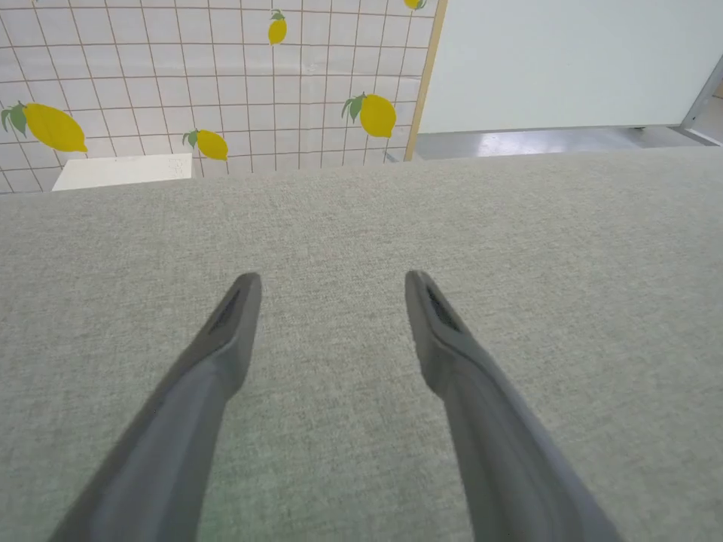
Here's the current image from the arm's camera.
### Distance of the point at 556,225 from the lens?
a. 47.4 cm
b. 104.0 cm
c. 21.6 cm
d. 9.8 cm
c.

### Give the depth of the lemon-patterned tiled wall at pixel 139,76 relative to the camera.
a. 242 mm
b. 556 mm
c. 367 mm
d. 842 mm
b.

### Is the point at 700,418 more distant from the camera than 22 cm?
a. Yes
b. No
b.

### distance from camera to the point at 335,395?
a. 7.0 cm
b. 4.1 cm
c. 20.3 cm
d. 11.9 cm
d.

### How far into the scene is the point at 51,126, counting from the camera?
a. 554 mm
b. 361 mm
a.

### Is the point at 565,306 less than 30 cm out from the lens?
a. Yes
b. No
a.

